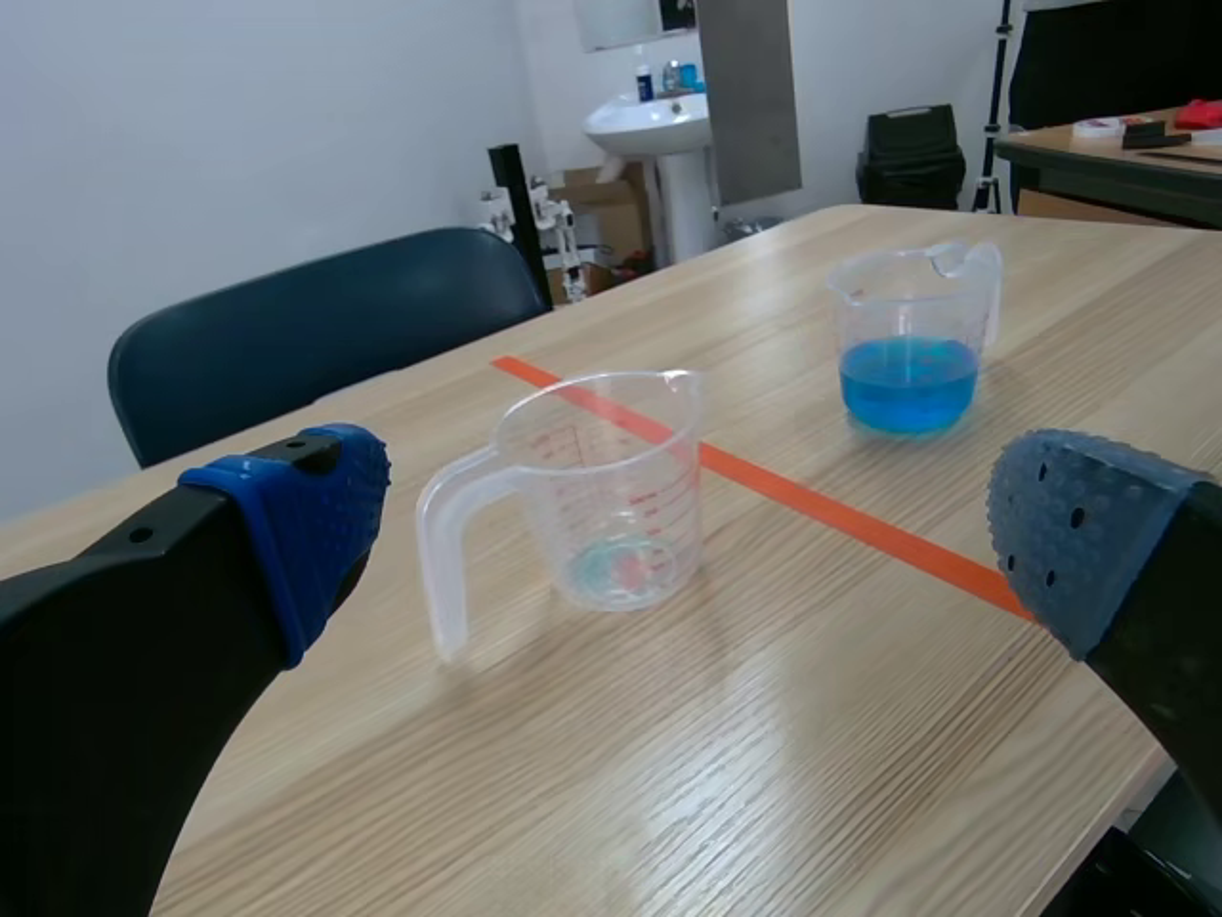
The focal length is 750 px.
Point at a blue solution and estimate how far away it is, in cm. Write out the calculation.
Location: (905, 383)
Edges: (842, 384), (974, 384)
Size in pixels = 974 − 842 = 132 px
Actual size ≈ 7.3 cm
Depth = focal length × actual size ÷ size in pixels = 750 × 7.3 ÷ 132 = 41.5 cm
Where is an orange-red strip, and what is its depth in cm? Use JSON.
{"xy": [951, 568], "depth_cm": 33.6}
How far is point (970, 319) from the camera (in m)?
0.404
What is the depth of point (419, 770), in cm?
28.6
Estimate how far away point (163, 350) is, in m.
0.659
